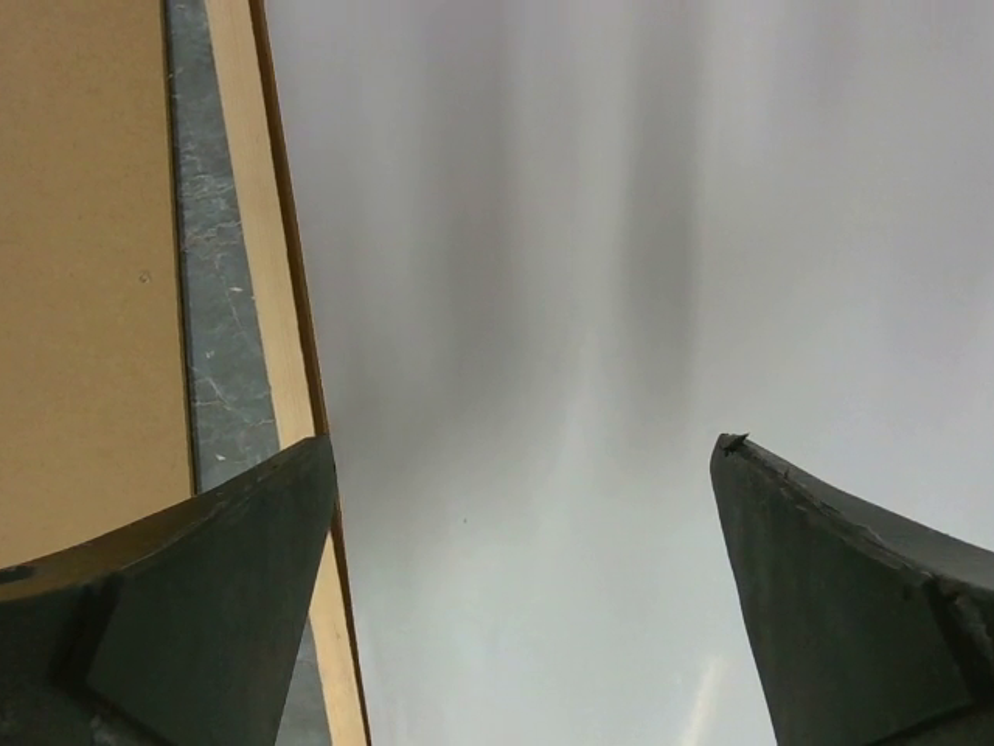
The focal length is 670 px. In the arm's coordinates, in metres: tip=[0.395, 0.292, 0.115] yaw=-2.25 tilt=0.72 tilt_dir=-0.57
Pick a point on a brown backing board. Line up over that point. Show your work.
Brown backing board: at (31, 428)
Where the gripper would land: (552, 372)
Offset right in the picture ≈ -0.216 m
Offset up in the picture ≈ -0.027 m
Picture right, in the arm's axes = (cos(yaw), sin(yaw)) = (cos(-2.25), sin(-2.25)) = (-0.628, -0.778)
Picture up, in the arm's axes = (-sin(yaw), cos(yaw)) = (0.778, -0.628)
Move = offset right * picture right + offset up * picture up = -0.216 * (-0.628, -0.778) + (-0.027) * (0.778, -0.628) = (0.115, 0.185) m
Goal = tip + move = (0.395, 0.292) + (0.115, 0.185) = (0.510, 0.477) m
Distance to move = sqrt(0.115^2 + 0.185^2) = 0.218 m
Lined up before moving (within 0.02 m)? 0.218 >= 0.02, so no
